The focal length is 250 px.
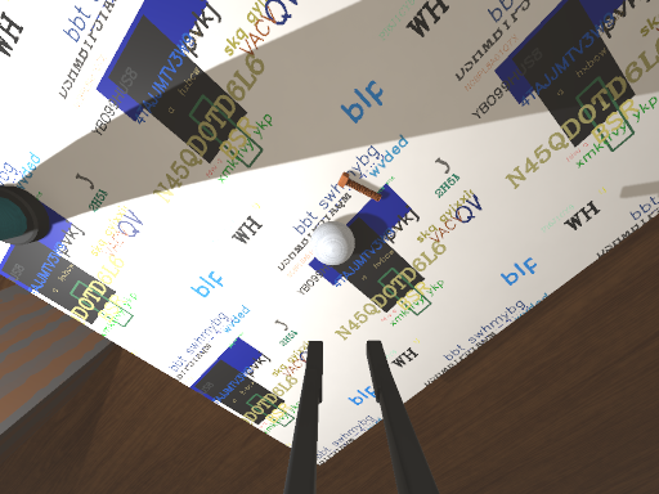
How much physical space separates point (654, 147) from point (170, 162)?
71.7 cm

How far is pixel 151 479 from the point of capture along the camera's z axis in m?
1.672

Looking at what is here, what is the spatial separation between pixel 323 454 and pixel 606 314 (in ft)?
5.265

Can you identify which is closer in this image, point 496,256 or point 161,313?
point 496,256

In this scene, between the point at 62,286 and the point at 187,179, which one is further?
the point at 62,286

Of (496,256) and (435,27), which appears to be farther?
(496,256)

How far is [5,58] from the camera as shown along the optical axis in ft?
1.083

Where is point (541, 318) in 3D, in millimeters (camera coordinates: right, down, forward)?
(1088, 367, 1292)

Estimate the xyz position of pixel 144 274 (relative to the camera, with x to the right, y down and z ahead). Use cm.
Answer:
(-31.7, 4.7, 43.1)

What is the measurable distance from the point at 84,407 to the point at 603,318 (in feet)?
9.501

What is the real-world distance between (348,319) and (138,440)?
1.950 meters

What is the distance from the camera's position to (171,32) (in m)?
0.323

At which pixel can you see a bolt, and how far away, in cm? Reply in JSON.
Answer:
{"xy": [358, 187], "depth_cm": 37.3}

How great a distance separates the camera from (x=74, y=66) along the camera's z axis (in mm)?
333

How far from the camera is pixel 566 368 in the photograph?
1398 millimetres

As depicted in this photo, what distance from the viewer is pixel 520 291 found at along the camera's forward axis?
0.447m

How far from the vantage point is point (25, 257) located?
419 mm

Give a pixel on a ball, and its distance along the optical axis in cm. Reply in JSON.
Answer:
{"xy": [332, 242], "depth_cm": 34.7}

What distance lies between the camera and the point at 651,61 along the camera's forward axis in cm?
33.7
